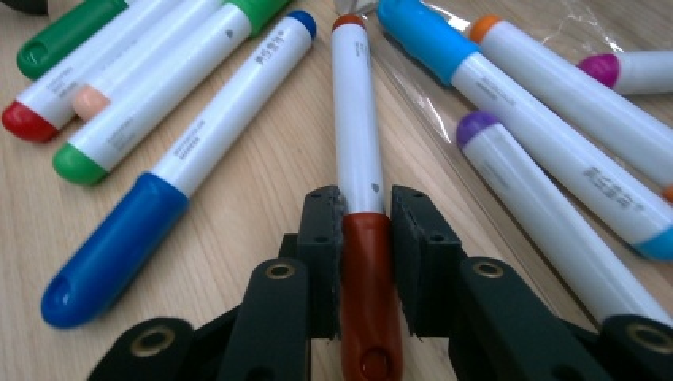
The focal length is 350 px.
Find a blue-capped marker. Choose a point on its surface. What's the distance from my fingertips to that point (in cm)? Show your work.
Where the fingertips would meet: pixel (363, 210), depth: about 11.2 cm
Blue-capped marker: pixel (89, 281), depth: about 9.3 cm
Ahead = object depth - fingertip depth = 9.3 - 11.2 = -1.9 cm
Right of the fingertips: about -7.6 cm
Down from the fingertips: about 1.8 cm
Total distance = sqrt(ahead^2 + right^2 + down^2) = sqrt((-1.9)^2 + (-7.6)^2 + 1.8^2) = 8.0 cm
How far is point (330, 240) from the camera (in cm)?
6.9
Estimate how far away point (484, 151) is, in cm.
11.3
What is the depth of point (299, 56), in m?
0.136
